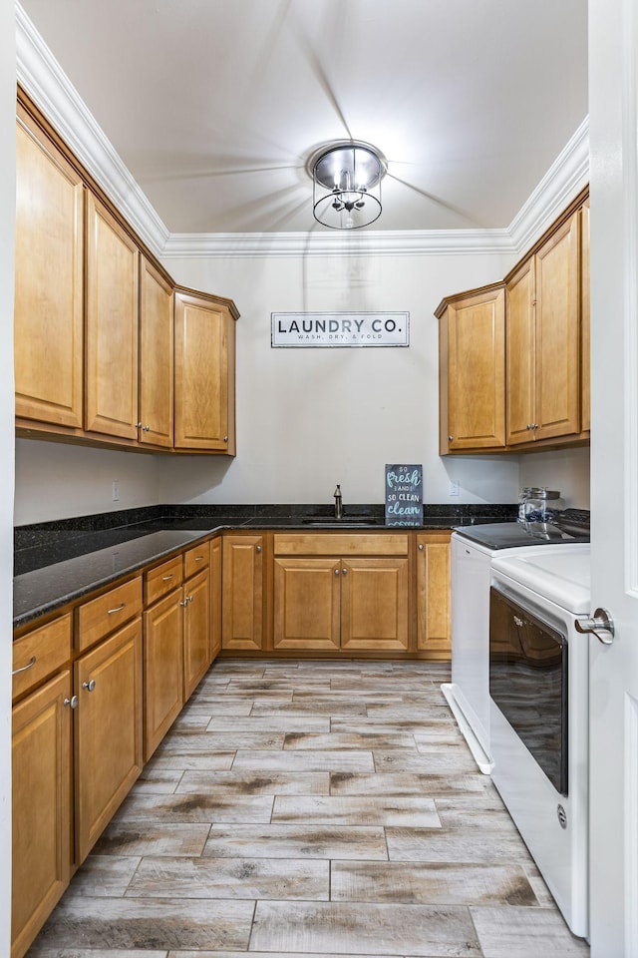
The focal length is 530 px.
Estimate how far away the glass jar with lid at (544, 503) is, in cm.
289.3
